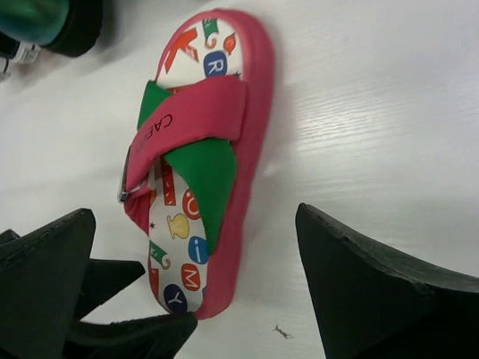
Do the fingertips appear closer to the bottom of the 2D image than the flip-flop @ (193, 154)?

yes

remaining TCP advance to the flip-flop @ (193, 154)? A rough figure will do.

~8 centimetres

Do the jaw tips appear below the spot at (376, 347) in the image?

no

